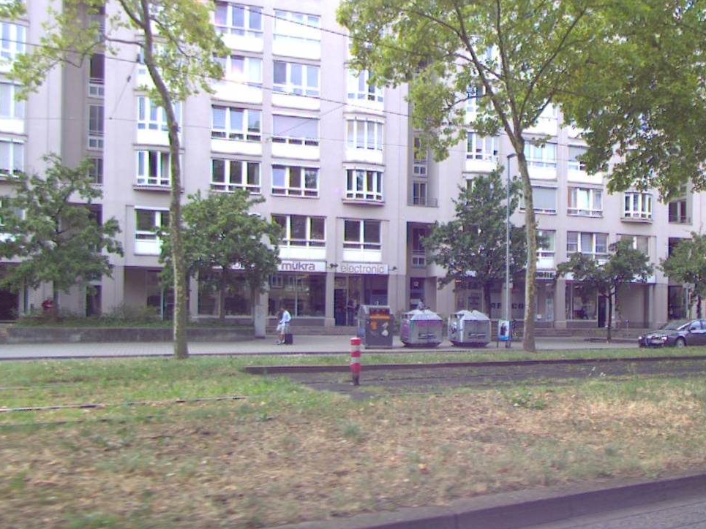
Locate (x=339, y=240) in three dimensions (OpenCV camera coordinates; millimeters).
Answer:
(-674, -1310, 40838)

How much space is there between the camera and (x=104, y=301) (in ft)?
123

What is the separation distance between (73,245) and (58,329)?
3.49 m

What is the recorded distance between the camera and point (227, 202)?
110 ft

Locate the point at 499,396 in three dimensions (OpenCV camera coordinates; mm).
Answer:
(1958, 1696, 9409)

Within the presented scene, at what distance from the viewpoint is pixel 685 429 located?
732cm

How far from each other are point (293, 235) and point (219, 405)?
3131 centimetres

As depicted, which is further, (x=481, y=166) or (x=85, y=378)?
(x=481, y=166)

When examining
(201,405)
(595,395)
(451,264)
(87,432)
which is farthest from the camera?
(451,264)

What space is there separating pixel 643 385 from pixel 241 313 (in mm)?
32857

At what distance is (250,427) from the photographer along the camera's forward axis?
7175mm

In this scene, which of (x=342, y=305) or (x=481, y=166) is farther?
(x=342, y=305)

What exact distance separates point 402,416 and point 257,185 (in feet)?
108

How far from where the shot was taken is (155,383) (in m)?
11.5

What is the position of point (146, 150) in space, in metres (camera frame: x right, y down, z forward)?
(-10.63, -5.68, 39.09)

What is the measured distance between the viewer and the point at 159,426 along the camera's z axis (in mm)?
7208

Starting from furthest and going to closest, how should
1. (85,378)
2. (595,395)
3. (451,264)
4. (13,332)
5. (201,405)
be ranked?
(451,264), (13,332), (85,378), (595,395), (201,405)

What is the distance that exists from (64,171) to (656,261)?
35343 mm

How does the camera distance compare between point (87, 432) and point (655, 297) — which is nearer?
point (87, 432)

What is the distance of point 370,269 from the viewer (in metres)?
42.9

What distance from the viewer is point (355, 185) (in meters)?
43.8

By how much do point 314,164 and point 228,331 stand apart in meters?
11.7

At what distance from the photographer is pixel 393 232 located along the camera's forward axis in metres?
41.6
